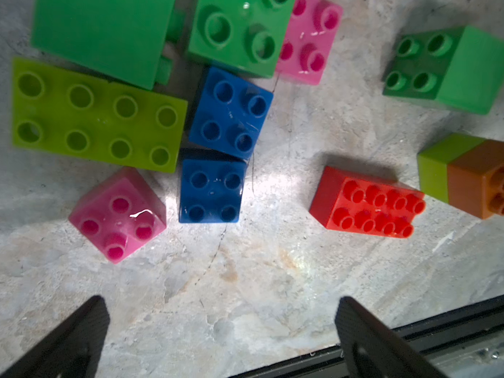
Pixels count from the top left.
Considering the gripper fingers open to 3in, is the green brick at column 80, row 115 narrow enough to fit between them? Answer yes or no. Yes.
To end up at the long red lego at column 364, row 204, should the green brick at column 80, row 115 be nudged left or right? right
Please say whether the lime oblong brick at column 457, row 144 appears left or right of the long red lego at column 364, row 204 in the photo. right
